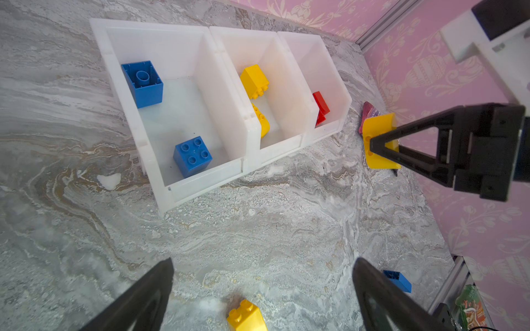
To bring the yellow lego at pixel <245, 319> horizontally closer to the yellow plastic brick at pixel <378, 125>, is moving it leftward in the image the wrong way? yes
Starting at the blue lego at pixel <146, 85> in the picture, which direction, left or right, leads horizontally to the yellow plastic brick at pixel <378, 125>? right
If the blue lego at pixel <146, 85> were nudged slightly to the right in the image, would the gap between it and the yellow lego at pixel <245, 319> in the photo shrink? yes
